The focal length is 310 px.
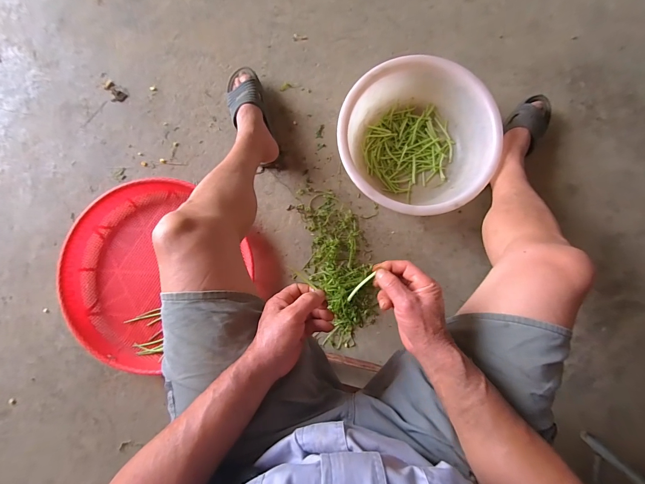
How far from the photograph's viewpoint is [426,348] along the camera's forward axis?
1.230ft

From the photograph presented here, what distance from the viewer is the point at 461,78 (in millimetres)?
726

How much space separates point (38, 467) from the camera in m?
0.801

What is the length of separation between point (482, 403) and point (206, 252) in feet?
1.252

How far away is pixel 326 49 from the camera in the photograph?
837mm

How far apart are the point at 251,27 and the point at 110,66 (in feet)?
1.279

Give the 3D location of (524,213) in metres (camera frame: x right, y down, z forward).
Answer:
(0.366, -0.052, 0.558)

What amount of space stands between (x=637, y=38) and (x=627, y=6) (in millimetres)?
98

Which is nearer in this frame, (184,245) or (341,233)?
(184,245)

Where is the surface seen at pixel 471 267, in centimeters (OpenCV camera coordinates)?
(39.0, 6.7, 80.6)

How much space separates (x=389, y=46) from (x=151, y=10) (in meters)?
0.657

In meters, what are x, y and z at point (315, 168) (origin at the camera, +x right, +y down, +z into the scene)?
(-0.020, -0.195, 0.823)

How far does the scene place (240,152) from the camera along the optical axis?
0.643m

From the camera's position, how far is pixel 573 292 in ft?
1.330

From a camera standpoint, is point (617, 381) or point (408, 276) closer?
point (408, 276)

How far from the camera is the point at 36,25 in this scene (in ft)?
2.670

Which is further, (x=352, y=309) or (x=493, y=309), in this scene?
(x=352, y=309)

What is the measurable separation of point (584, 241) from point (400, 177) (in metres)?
0.549

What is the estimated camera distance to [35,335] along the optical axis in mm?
800

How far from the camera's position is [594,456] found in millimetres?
746

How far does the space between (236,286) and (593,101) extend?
1091mm
